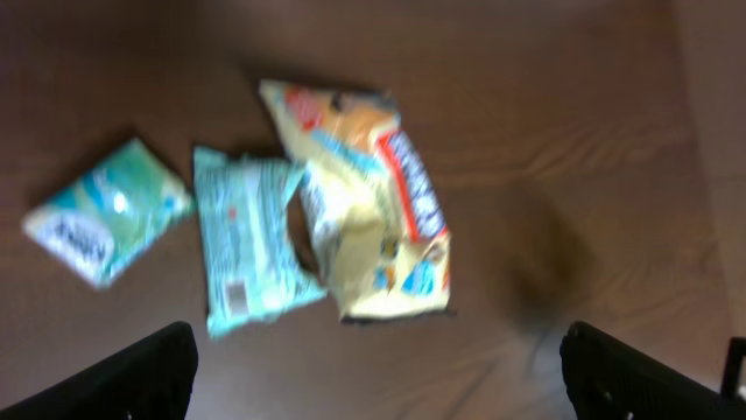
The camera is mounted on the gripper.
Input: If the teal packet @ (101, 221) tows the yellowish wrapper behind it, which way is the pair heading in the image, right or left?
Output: Left
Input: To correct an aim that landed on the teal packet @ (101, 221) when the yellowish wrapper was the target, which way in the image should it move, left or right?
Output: Right
